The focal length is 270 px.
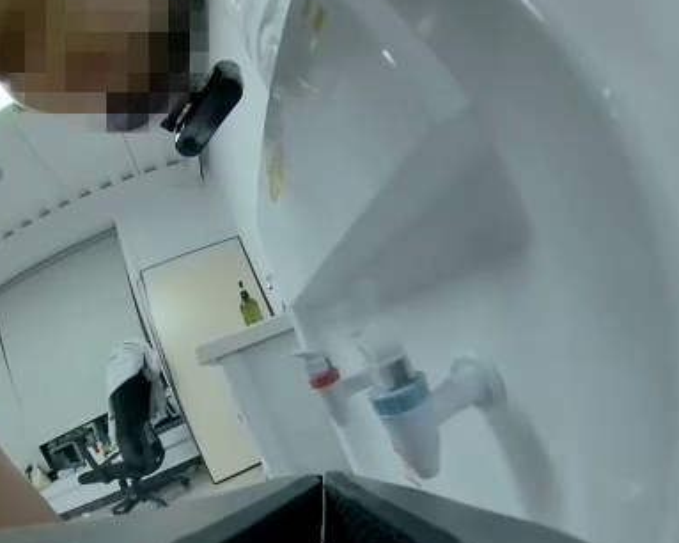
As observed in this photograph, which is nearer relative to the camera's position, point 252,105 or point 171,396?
point 252,105

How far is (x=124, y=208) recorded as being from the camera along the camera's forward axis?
2.213m

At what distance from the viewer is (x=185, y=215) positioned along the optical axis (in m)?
2.368

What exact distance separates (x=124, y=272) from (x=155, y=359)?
120.0 centimetres

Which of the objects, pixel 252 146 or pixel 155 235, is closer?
pixel 252 146

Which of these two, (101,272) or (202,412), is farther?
(101,272)

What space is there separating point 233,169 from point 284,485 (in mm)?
1974

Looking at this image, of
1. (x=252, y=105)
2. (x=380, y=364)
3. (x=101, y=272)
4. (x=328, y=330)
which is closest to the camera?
(x=380, y=364)

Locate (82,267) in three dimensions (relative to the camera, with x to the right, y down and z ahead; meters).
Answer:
(-2.453, -0.188, 2.008)

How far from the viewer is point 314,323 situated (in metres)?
0.258

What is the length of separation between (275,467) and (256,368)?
11.30 inches

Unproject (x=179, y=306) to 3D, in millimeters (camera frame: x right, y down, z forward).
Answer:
(-1216, 220, 1851)

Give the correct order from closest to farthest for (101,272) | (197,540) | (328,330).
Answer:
(197,540)
(328,330)
(101,272)

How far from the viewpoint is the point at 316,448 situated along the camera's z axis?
2.166ft

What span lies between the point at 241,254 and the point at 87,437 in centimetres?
217.4

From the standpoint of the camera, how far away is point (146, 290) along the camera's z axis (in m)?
1.833

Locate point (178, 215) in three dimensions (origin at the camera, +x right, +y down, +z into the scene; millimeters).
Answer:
(-1500, -585, 2349)

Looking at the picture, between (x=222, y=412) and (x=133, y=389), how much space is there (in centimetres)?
60.9

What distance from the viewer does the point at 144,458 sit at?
115.2cm

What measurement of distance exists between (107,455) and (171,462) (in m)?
0.645

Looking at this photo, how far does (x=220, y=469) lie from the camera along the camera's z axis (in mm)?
1359

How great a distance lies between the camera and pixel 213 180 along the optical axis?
2445 millimetres

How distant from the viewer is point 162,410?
4.904ft
